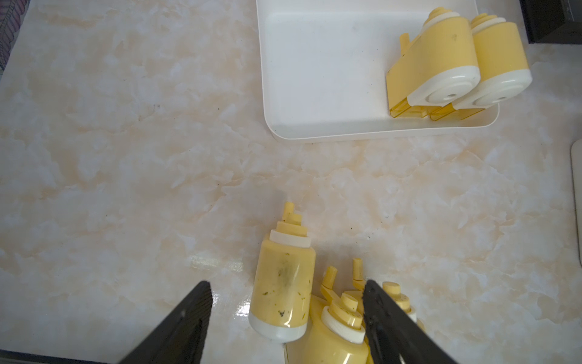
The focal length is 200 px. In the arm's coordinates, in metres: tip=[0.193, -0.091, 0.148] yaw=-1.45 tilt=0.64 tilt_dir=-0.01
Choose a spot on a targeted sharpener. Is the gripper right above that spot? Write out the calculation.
Targeted sharpener: pixel (280, 299)
Going straight down, the gripper lands at: (281, 263)
Gap right in the picture ≈ -0.001 m
Gap up in the picture ≈ -0.022 m
Picture right, in the arm's axes = (cos(yaw), sin(yaw)) = (cos(-1.45), sin(-1.45)) = (0.121, -0.993)
Picture up, in the arm's axes = (-sin(yaw), cos(yaw)) = (0.993, 0.121)
Move = gap right × picture right + gap up × picture up = -0.001 × (0.121, -0.993) + (-0.022) × (0.993, 0.121) = (-0.022, -0.002) m
Goal = tip + move = (0.193, -0.091) + (-0.022, -0.002) = (0.171, -0.093) m
Distance to move = √((-0.022)² + (-0.002)²) = 0.022 m
Lined up (within 0.02 m)? 0.022 ≥ 0.02, so no
